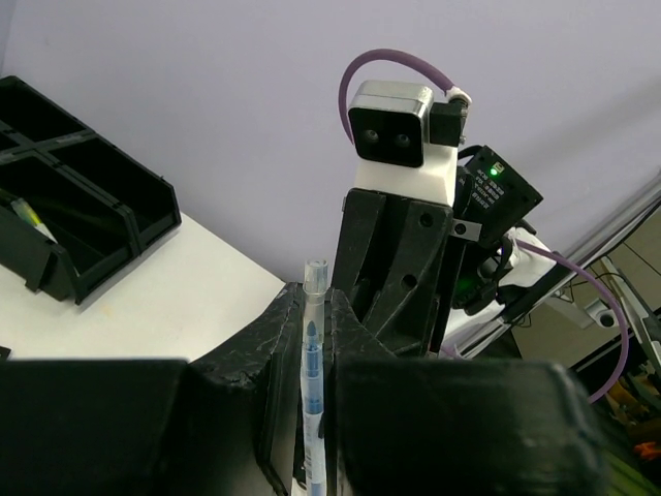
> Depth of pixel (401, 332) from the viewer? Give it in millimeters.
Its depth is about 214 mm.
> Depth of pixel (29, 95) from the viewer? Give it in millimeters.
Its depth is about 601 mm.
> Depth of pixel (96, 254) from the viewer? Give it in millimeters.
Its depth is about 551 mm.
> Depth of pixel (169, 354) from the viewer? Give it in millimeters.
Its depth is about 510 mm.
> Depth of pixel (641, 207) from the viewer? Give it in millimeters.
Its depth is about 631 mm.
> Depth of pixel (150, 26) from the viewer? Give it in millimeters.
Its depth is about 646 mm.
